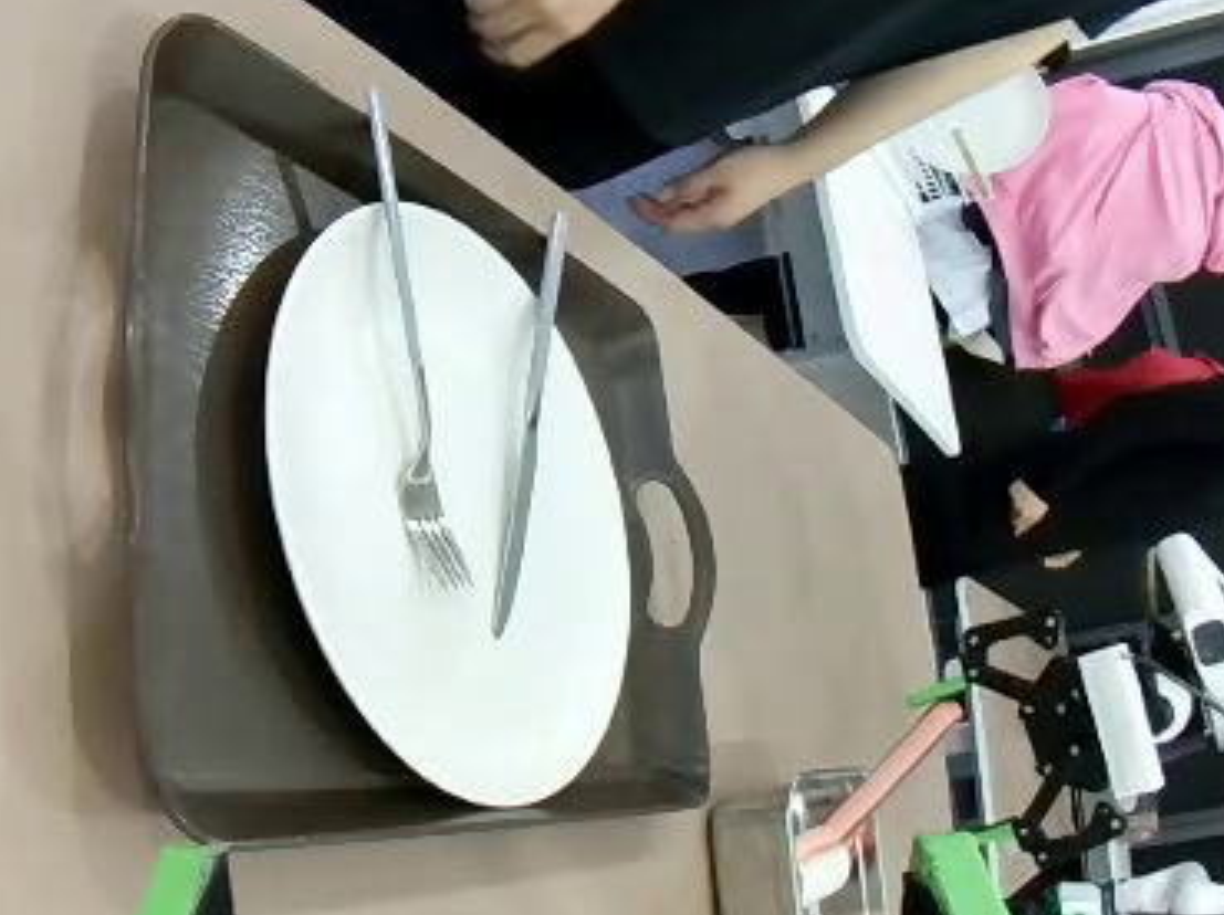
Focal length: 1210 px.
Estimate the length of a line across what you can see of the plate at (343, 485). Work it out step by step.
Physical span ≈ 25.3 cm
Opposite edges: (350, 213), (545, 798)
Span in the image = √((545 − 350)² + (798 − 213)²) = 617 px
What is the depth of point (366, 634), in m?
0.434
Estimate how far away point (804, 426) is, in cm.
101.9
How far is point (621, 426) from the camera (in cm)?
66.2
